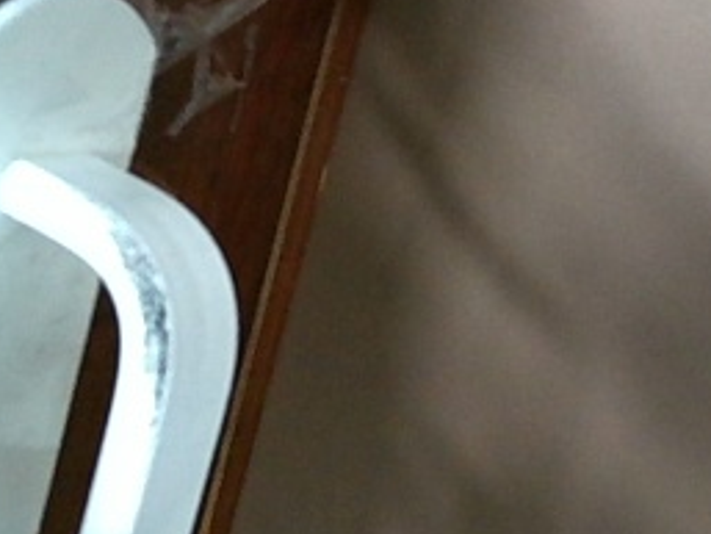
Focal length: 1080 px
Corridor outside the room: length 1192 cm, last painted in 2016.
(1) Checking: how far is the white bar handle at (164, 408) from my camera right now? Give it in inches. Tell me briefly.
Solution: 5.6 inches.
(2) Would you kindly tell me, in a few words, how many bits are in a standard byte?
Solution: Eight bits
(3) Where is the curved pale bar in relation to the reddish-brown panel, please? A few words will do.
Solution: In front of the panel
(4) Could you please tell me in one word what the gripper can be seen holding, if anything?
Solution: Nothing
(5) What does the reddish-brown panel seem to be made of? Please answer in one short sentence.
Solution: It seems to be made of wood.
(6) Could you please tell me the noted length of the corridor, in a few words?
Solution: 1192 cm
